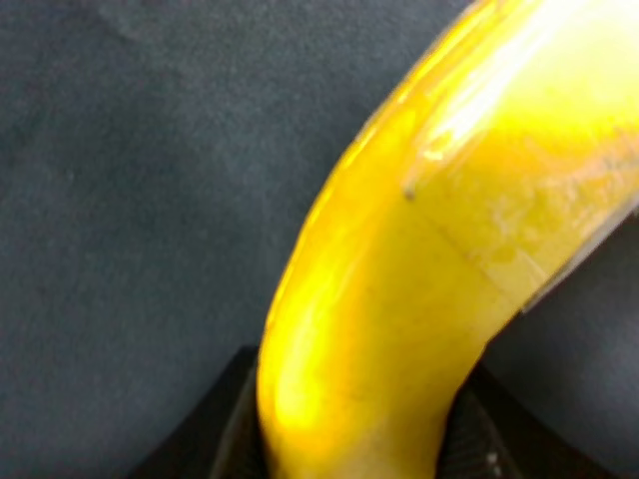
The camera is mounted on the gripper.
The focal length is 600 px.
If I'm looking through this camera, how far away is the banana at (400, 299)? 0.080m.
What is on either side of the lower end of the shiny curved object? Its lower end is between two black gripper fingers.
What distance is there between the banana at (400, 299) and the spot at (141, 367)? 0.062m.
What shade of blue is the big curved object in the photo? It isn't blue; it's yellow.
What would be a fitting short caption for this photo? Glossy yellow banana against a dark surface
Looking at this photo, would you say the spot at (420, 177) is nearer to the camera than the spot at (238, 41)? Yes.
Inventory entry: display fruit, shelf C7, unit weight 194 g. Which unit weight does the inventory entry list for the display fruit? The listed unit weight is 194 g.
